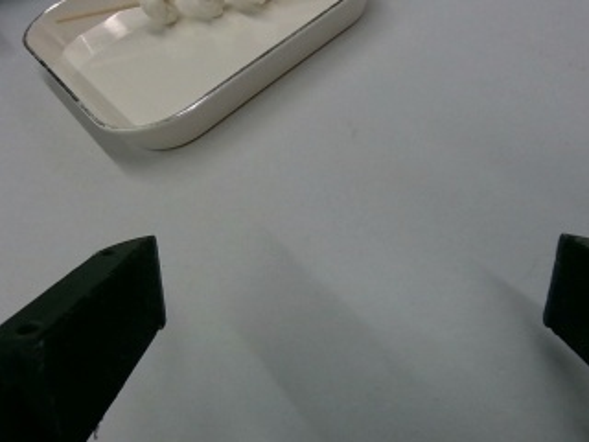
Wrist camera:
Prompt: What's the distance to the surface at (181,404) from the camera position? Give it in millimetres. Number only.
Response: 108

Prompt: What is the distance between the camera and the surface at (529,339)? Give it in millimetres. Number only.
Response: 97

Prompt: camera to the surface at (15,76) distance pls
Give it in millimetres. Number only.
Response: 234

